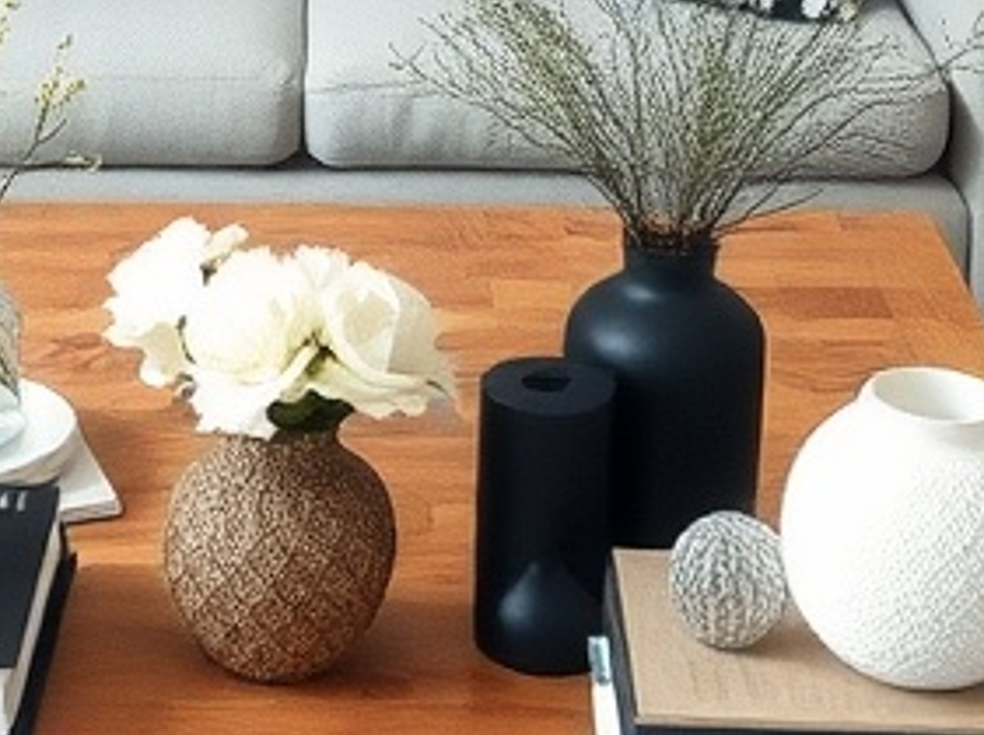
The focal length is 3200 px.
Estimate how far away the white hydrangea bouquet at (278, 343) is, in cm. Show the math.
Edges: (106, 317), (452, 369)
Actual span ≈ 19.7 cm
Span in the image = √((452 - 106)² + (369 - 317)²) = 350 px
Distance from the camera = focal length × actual span / span in the image = 3200 × 19.7 / 350 = 180.1 cm
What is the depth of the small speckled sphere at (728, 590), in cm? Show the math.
Edges: (730, 511), (730, 653)
Actual span ≈ 7.6 cm
Span in the image = 653 - 511 = 142 px
Distance from the camera = focal length × actual span / span in the image = 3200 × 7.6 / 142 = 171.3 cm
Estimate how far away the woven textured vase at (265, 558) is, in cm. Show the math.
Edges: (279, 434), (279, 687)
Actual span ≈ 14.8 cm
Span in the image = 687 - 434 = 253 px
Distance from the camera = focal length × actual span / span in the image = 3200 × 14.8 / 253 = 187.2 cm
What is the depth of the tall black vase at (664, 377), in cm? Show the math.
Edges: (629, 239), (701, 520)
Actual span ≈ 17.8 cm
Span in the image = √((701 - 629)² + (520 - 239)²) = 290 px
Distance from the camera = focal length × actual span / span in the image = 3200 × 17.8 / 290 = 196.4 cm
